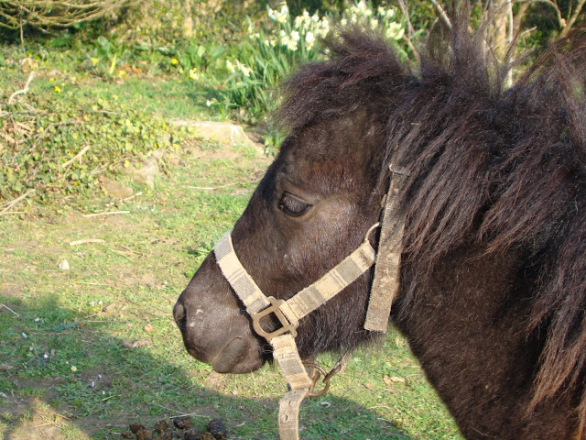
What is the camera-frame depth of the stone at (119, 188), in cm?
598.4
